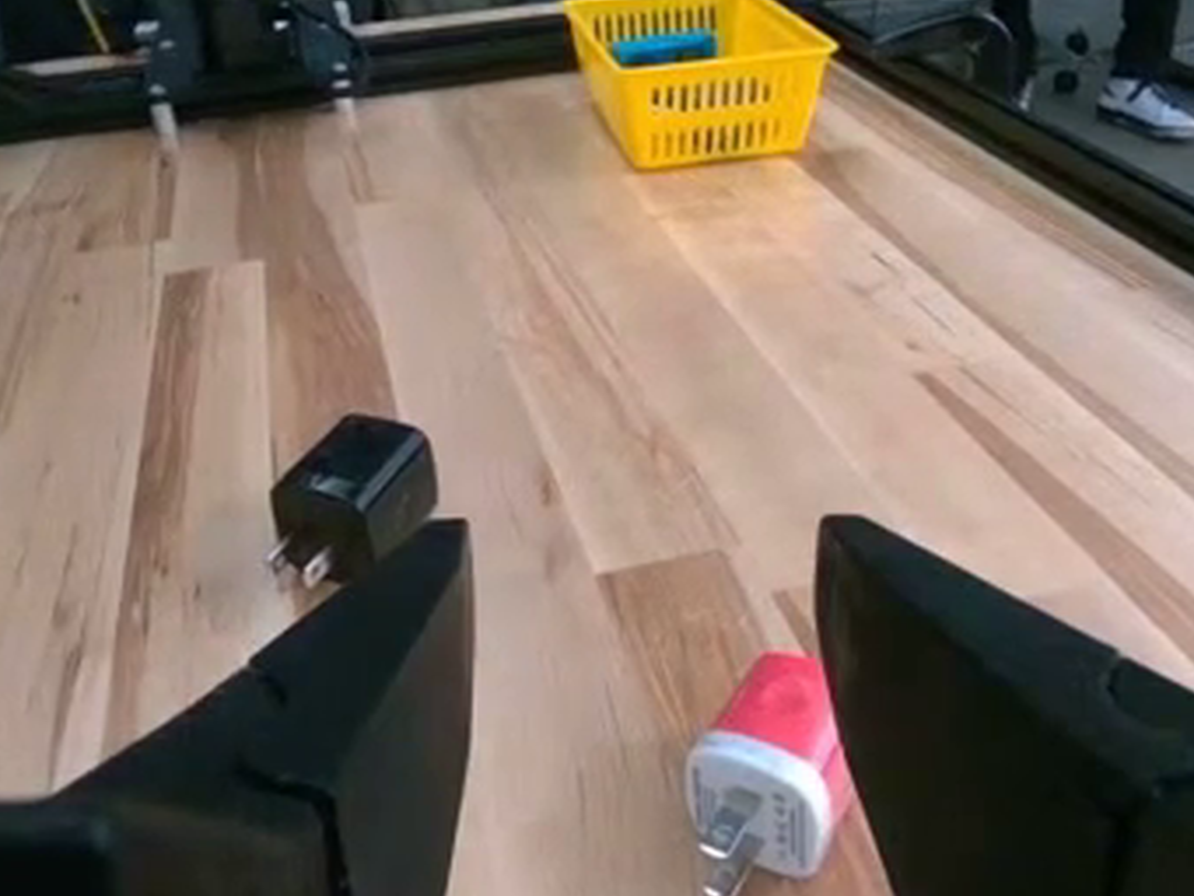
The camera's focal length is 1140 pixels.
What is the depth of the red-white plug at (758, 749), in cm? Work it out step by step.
Physical size ≈ 4.0 cm
Edges: (742, 679), (787, 877)
Apparent size = √((787 - 742)² + (877 - 679)²) = 203 px
Distance = focal length · physical size / apparent size = 1140 · 4.0 / 203 = 22.5 cm
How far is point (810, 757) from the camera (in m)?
0.225
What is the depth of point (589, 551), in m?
0.334
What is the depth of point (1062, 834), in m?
0.065
